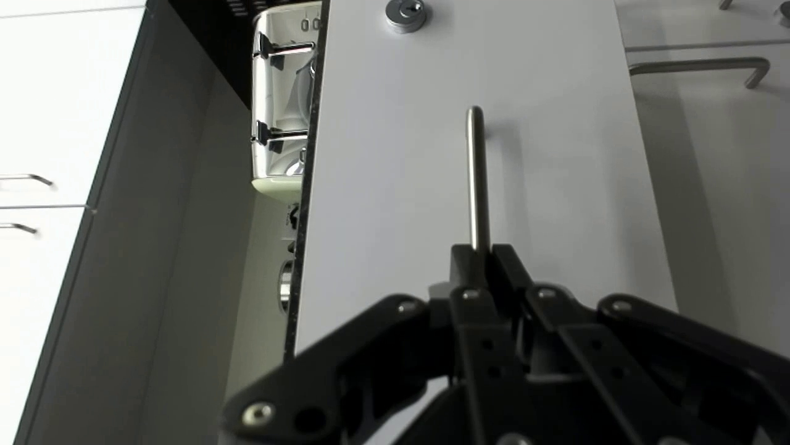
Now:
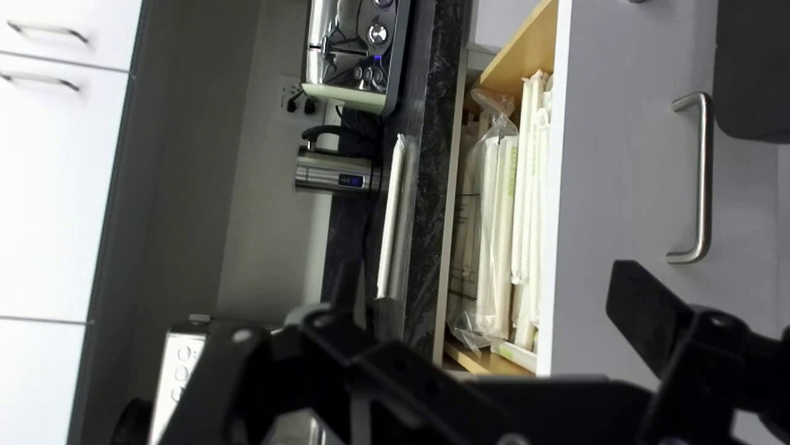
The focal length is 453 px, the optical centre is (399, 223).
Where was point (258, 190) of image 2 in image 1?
[261, 322]
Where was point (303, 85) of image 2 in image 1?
[254, 183]
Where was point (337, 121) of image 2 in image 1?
hidden
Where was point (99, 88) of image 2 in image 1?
[53, 225]
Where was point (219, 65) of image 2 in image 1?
[223, 195]
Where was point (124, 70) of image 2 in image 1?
[81, 205]
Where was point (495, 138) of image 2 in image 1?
hidden
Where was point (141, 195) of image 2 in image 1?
[119, 342]
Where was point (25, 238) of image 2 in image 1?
out of view
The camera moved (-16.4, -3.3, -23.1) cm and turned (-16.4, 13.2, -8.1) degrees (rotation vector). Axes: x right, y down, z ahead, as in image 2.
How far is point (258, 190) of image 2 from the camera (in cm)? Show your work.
In image 1: (261, 322)
Lens distortion: small
Without the rotation = (261, 322) rotated by (16.4, -13.2, 8.1) degrees = (134, 164)
Shift in x = 134 - 258 = -124 px
Pixels from centre = 134 - 399 = -265 px
Depth = (focal length × move right - pixels from centre × move ahead) / shift = (453 × (-16.4) - (-265) × (-23.1)) / (-124) = (-7429.2 - 6121.5) / (-124) = -13550.7 / (-124) = 109.3 cm
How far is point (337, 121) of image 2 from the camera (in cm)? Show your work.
In image 1: hidden, so can't triangulate
Depth by eye ≈ 112.1 cm
